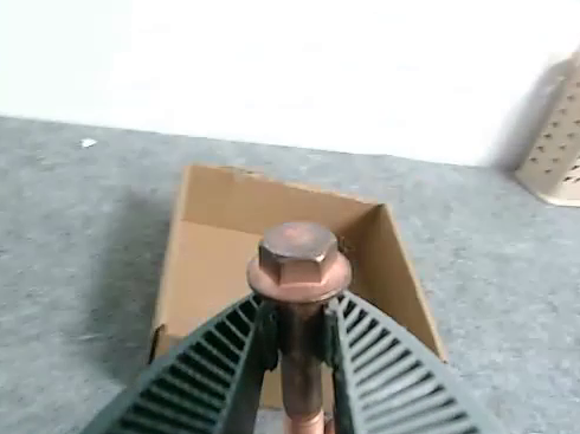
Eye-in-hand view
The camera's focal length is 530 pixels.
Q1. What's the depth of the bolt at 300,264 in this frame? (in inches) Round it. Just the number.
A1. 4

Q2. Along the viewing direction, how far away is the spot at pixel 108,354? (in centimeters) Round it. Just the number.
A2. 29

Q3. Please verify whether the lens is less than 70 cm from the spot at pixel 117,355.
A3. Yes

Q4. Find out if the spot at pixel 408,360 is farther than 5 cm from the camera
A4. Yes

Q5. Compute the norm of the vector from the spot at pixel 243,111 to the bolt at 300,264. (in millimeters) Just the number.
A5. 422

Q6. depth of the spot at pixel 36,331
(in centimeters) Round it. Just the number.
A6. 29

